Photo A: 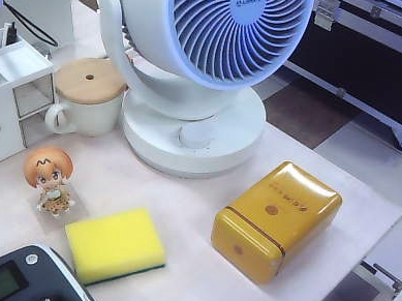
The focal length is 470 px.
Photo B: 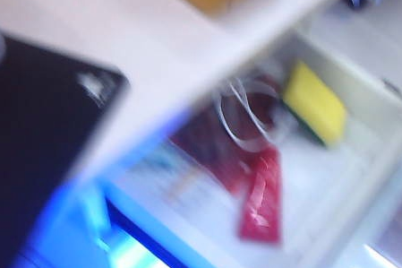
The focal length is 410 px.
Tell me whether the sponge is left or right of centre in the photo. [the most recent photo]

Right.

